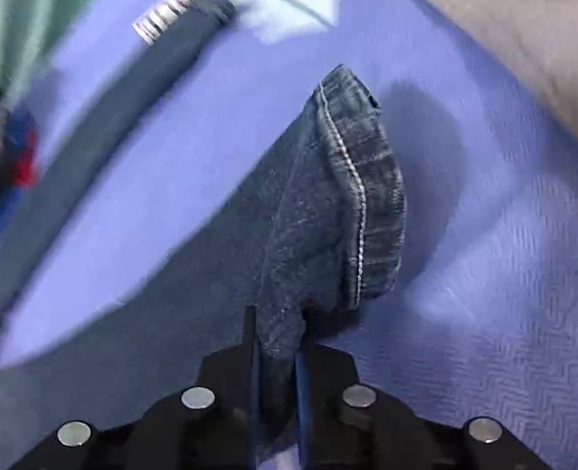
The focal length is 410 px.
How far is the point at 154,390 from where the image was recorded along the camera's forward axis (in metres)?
0.183

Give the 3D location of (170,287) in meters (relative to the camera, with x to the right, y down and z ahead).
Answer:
(-0.063, 0.028, 0.211)

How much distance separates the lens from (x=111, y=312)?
0.756 feet

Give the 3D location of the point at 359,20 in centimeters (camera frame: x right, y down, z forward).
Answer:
(4.5, -13.3, 22.9)

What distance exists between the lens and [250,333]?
10.7cm

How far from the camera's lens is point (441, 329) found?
4.51 inches

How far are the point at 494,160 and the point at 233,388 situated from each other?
0.113 metres

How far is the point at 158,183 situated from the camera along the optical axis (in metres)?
0.276

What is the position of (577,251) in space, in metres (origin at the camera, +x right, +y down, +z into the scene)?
(0.082, 0.006, 0.095)

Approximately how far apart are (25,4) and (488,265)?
724 millimetres

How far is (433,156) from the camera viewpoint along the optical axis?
5.91 inches

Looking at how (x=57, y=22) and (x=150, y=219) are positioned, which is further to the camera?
(x=57, y=22)

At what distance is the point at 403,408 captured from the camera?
76 mm

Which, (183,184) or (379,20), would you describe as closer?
(379,20)

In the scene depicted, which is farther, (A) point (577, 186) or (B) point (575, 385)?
(A) point (577, 186)

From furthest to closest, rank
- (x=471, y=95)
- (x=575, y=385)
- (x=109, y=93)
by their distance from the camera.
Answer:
1. (x=109, y=93)
2. (x=471, y=95)
3. (x=575, y=385)

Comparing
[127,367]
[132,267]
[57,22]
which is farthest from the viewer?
[57,22]

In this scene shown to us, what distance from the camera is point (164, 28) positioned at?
40.0 cm

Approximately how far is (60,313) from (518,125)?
325 mm

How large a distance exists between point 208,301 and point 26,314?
9.98 inches

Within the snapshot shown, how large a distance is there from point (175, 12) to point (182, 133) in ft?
0.713

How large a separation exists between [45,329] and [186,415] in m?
0.287

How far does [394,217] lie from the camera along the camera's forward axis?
0.386 ft
